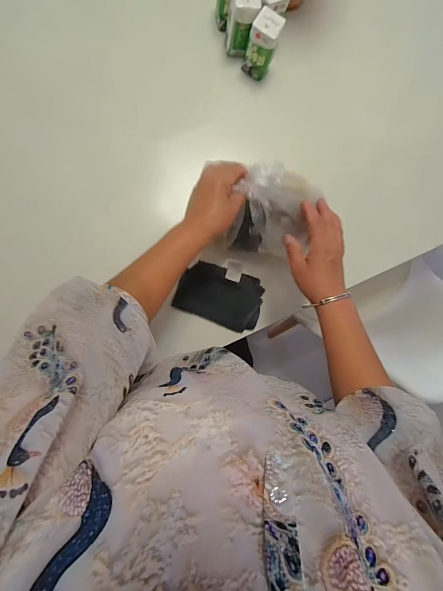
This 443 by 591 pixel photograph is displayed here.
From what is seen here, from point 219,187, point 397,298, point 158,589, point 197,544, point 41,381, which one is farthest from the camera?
point 397,298

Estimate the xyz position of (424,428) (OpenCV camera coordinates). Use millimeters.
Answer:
(223, 146, 343)

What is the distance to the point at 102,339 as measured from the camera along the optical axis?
31.9cm

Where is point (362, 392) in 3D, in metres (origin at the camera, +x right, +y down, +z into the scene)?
(0.171, 0.118, 0.382)

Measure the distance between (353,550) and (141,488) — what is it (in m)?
0.132

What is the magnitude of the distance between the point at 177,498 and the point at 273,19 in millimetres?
680

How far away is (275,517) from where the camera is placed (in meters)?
0.208

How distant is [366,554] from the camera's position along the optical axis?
0.200 m

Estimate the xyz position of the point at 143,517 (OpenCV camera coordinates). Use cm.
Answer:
(-4.6, 13.0, 18.4)

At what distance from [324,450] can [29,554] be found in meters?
0.215

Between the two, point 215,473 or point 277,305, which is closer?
point 215,473

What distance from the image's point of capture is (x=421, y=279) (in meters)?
0.956

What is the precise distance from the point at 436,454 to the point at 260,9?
0.712 m

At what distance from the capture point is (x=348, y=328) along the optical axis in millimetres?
417

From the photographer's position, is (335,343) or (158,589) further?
(335,343)

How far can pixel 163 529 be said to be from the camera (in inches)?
6.93

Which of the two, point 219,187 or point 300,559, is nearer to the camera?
point 300,559

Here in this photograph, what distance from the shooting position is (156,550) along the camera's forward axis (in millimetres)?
167

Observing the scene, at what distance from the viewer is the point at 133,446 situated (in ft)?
0.758

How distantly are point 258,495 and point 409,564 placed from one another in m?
0.103

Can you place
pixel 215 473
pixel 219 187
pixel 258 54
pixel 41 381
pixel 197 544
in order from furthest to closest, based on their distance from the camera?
1. pixel 258 54
2. pixel 219 187
3. pixel 41 381
4. pixel 215 473
5. pixel 197 544

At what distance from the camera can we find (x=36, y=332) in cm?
34.1

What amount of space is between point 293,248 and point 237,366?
19.1 centimetres
